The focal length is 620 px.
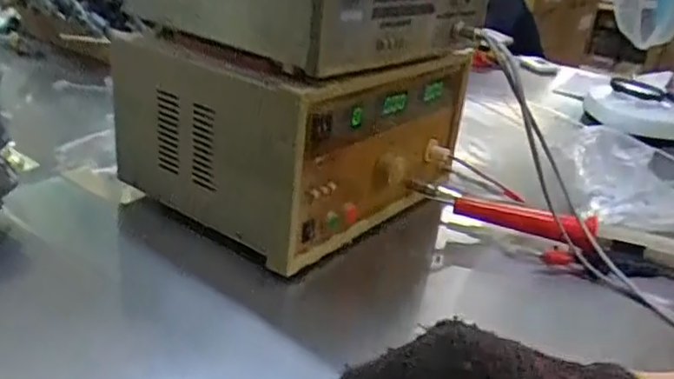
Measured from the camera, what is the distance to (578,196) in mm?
712

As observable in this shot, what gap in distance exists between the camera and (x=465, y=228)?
0.686m

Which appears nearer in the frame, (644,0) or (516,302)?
(516,302)

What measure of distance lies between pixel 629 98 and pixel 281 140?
26.54 inches

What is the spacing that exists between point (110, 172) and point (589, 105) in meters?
0.806

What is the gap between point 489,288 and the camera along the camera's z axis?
60.6cm

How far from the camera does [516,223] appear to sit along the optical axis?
676 millimetres

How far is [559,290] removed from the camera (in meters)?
0.611

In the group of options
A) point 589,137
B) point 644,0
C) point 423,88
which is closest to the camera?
point 423,88

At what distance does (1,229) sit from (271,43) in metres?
0.311

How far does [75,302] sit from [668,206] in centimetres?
65.4

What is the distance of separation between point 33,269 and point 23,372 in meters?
0.102

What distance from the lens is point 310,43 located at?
1.609 ft

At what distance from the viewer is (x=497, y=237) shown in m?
0.677

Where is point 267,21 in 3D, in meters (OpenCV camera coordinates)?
(-0.062, -0.148, 0.549)

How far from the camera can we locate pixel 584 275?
2.038ft

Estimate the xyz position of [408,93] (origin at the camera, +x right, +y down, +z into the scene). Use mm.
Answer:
(74, -99, 641)

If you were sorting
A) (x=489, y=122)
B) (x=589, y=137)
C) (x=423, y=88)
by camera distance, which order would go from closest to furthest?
(x=423, y=88), (x=589, y=137), (x=489, y=122)

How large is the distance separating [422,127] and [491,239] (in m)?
0.148

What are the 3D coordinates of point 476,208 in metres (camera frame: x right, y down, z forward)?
(0.154, 0.021, 0.685)

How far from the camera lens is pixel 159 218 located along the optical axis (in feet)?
2.106

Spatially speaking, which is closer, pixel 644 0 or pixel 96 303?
pixel 96 303

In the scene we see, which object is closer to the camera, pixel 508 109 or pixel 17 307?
pixel 17 307
